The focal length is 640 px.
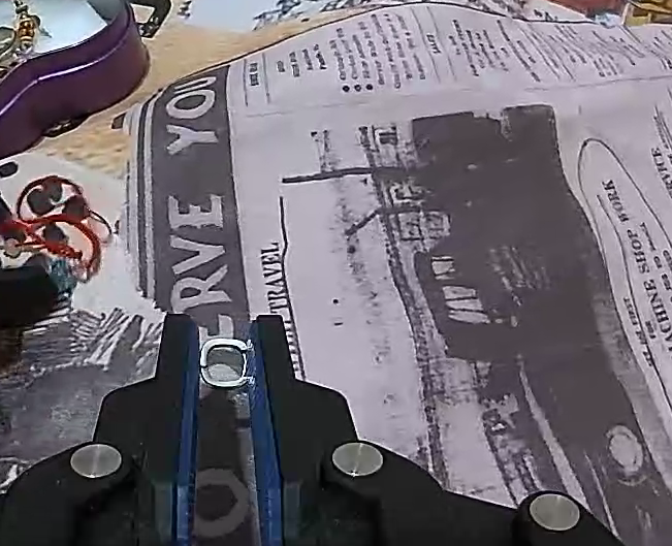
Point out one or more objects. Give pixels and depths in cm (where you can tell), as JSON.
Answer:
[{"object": "small silver ring", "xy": [227, 362]}, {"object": "bedspread", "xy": [542, 118], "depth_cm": 21.1}]

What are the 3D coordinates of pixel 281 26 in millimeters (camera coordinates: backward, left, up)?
(-245, 20, 100)

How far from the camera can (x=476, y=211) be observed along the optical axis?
0.632 feet

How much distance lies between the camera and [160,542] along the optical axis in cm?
7.1

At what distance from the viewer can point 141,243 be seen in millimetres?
171

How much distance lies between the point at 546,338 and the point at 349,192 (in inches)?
2.82

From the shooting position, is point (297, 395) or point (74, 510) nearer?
point (74, 510)

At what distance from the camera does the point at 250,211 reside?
181 mm

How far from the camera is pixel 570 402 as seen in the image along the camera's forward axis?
6.37 inches

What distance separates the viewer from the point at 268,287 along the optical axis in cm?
16.7

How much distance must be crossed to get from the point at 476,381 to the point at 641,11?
229 mm

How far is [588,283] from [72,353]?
0.487 feet

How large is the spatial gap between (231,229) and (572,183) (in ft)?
0.38

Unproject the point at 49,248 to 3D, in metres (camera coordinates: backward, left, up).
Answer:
(-0.167, 0.080, 0.006)

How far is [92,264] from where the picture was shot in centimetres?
16.6

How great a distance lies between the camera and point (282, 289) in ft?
0.55

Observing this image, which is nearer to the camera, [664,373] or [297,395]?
[297,395]

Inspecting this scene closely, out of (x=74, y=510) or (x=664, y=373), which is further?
(x=664, y=373)
